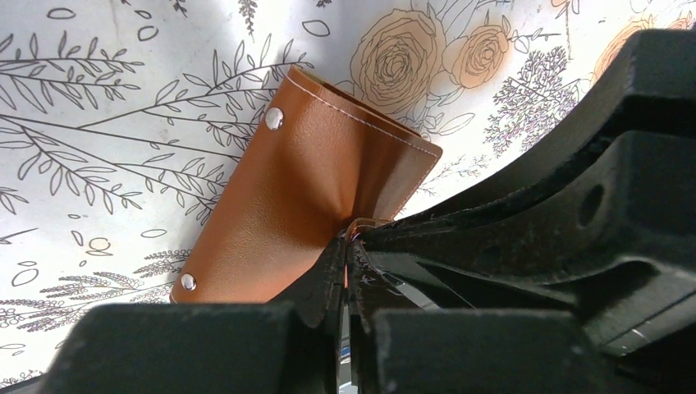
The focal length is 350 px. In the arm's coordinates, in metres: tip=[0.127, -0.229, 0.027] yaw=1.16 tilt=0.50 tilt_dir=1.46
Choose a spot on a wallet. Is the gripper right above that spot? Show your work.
Wallet: pixel (334, 167)
Spot straight below the gripper: (325, 216)
Gap right in the picture: about -0.003 m
Gap up in the picture: about 0.040 m
Picture right, in the arm's axes = (cos(yaw), sin(yaw)) = (cos(1.16), sin(1.16)) = (0.399, 0.917)
Picture up, in the arm's axes = (-sin(yaw), cos(yaw)) = (-0.917, 0.399)
Move = gap right * picture right + gap up * picture up = -0.003 * (0.399, 0.917) + 0.040 * (-0.917, 0.399) = (-0.038, 0.013) m
Target = tip + move = (0.127, -0.229) + (-0.038, 0.013) = (0.089, -0.216) m
Distance to move = sqrt((-0.038)^2 + 0.013^2) = 0.040 m
Lined up (within 0.02 m)? 0.040 >= 0.02, so no
